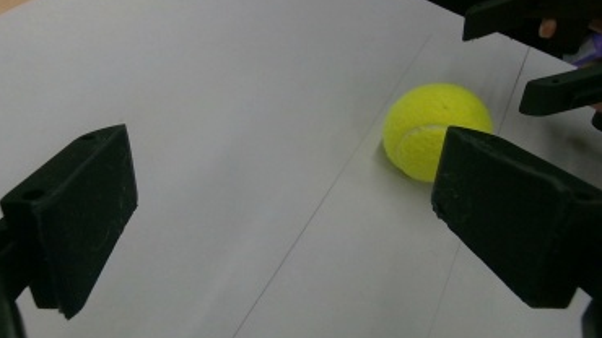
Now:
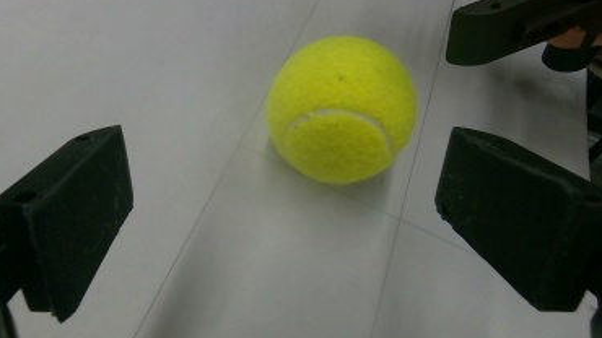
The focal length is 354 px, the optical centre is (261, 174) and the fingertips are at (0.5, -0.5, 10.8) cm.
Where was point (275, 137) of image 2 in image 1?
[390, 143]
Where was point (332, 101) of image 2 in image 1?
[438, 121]
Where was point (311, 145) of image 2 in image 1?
[419, 147]
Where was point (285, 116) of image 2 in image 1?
[403, 128]
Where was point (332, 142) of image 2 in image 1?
[435, 146]
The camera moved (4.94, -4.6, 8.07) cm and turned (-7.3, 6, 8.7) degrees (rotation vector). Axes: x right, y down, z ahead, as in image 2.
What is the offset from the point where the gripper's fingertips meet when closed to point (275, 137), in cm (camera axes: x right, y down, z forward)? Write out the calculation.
Same point in image 1: (390, 143)
Lens distortion: small
With the camera's turn undone = (390, 143) rotated by (7.3, -6, -8.7) degrees = (342, 82)
Disparity in x = 342 - 275 = 67 px
Pixels from centre = 342 - 261 = 81 px
Depth = (focal length · move right - pixels from centre · move ahead) / disparity = (354 · 4.94 - 81 · 8.07) / 67 = (1748.76 - 653.67) / 67 = 1095.09 / 67 = 16.3 cm
Right of the camera = (x - centre x) · depth / focal length = (275 - 261) · 16.3 / 354 = 0.6 cm
Down from the camera = (y - centre y) · depth / focal length = (137 - 174) · 16.3 / 354 = -1.7 cm
Offset = (right, down, depth) - fingertips = (0.6, -1.7, 16.3) - (0.5, -0.5, 10.8) = (0.1, -1.2, 5.5) cm
If I closed now, would that point be between the fingertips? no
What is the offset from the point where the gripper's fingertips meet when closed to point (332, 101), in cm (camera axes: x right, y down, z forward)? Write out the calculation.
Same point in image 1: (438, 121)
Lens distortion: small
With the camera's turn undone = (438, 121) rotated by (7.3, -6, -8.7) degrees = (386, 54)
Disparity in x = 386 - 332 = 54 px
Pixels from centre = 386 - 261 = 125 px
Depth = (focal length · move right - pixels from centre · move ahead) / disparity = (354 · 4.94 - 125 · 8.07) / 54 = (1748.76 - 1008.75) / 54 = 740.01 / 54 = 13.7 cm
Right of the camera = (x - centre x) · depth / focal length = (332 - 261) · 13.7 / 354 = 2.7 cm
Down from the camera = (y - centre y) · depth / focal length = (101 - 174) · 13.7 / 354 = -2.8 cm
Offset = (right, down, depth) - fingertips = (2.7, -2.8, 13.7) - (0.5, -0.5, 10.8) = (2.2, -2.3, 2.9) cm
If I closed now, would that point be between the fingertips? no
